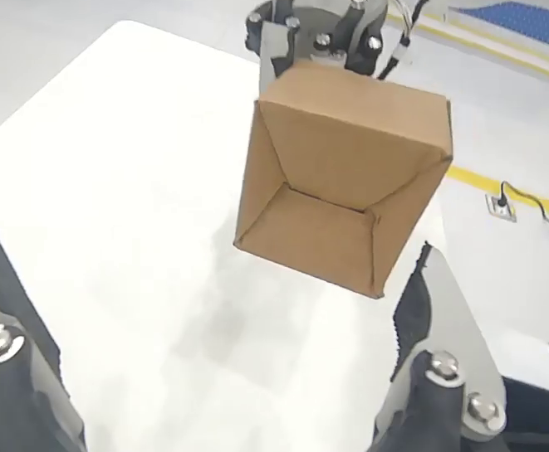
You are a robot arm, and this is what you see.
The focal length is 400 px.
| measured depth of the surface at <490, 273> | 148.5 centimetres |
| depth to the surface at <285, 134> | 17.3 centimetres |
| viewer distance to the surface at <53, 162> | 43.7 centimetres |
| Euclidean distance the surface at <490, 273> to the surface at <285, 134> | 152.9 centimetres |
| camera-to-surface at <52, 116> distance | 48.4 centimetres |
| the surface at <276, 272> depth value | 44.4 centimetres |
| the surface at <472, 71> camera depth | 262.8 centimetres |
